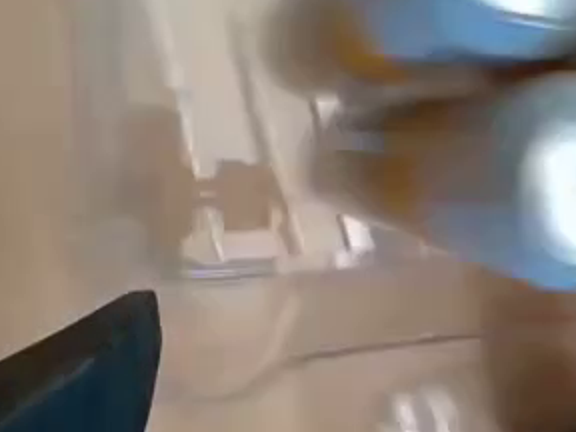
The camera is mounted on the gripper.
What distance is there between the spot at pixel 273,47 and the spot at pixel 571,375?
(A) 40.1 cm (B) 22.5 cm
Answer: (B) 22.5 cm
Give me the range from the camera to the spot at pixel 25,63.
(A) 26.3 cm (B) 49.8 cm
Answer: (A) 26.3 cm
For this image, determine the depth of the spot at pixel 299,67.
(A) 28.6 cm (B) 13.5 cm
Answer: (A) 28.6 cm
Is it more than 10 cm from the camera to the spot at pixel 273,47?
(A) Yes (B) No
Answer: (A) Yes
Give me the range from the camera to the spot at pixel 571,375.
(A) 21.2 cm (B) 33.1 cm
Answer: (B) 33.1 cm
